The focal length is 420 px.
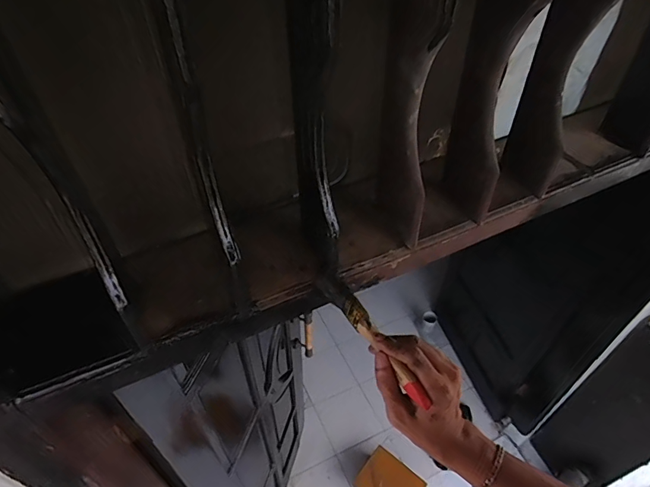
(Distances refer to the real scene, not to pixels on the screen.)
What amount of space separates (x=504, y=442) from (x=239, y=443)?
4.957ft

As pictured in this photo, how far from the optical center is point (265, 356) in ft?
4.48

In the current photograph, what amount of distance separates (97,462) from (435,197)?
0.53 metres

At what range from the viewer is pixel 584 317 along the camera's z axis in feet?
6.23

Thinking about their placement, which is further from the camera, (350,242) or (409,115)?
(350,242)

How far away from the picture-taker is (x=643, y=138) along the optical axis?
60.0 cm

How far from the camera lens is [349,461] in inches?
86.12

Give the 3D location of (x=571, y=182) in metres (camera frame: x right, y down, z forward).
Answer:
(0.332, -0.083, 0.572)

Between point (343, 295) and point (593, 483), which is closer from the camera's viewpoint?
point (343, 295)

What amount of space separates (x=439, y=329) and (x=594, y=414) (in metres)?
1.00

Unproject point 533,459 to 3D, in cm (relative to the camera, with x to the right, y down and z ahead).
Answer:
(102.1, 105.9, 207.7)

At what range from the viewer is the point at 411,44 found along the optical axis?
361 mm

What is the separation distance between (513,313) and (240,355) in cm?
138.7

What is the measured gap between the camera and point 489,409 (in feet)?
7.28

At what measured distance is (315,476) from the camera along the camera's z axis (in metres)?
2.12

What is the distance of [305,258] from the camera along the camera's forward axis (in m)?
0.48

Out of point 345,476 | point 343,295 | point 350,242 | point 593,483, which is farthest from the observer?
point 345,476

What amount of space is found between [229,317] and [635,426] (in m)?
1.77

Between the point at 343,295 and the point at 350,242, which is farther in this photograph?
the point at 350,242

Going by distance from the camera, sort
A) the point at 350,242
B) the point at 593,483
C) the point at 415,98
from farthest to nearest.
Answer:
the point at 593,483, the point at 350,242, the point at 415,98

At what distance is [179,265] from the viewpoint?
0.51 meters

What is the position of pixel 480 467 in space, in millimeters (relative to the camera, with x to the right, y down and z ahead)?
(146, 210, 397)

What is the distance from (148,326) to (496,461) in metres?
0.35
